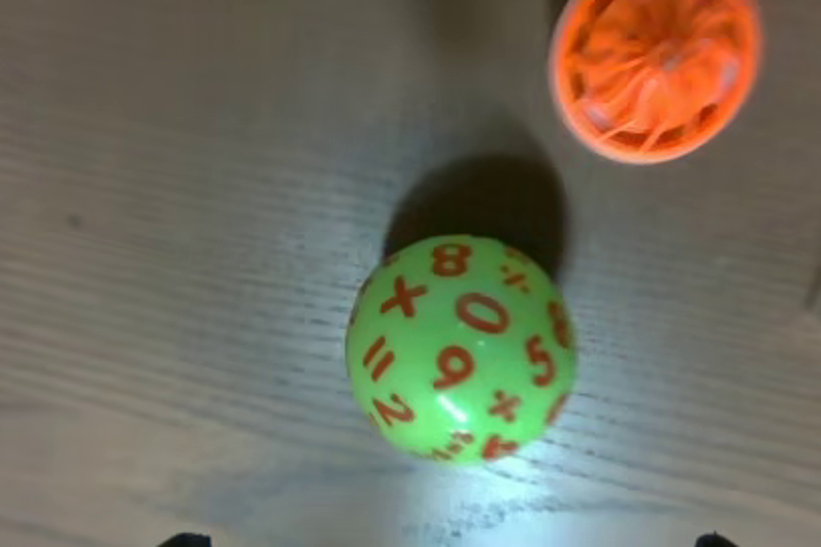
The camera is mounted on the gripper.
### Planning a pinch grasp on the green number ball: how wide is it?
6.1 centimeters

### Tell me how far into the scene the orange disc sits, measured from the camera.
16.0 centimeters

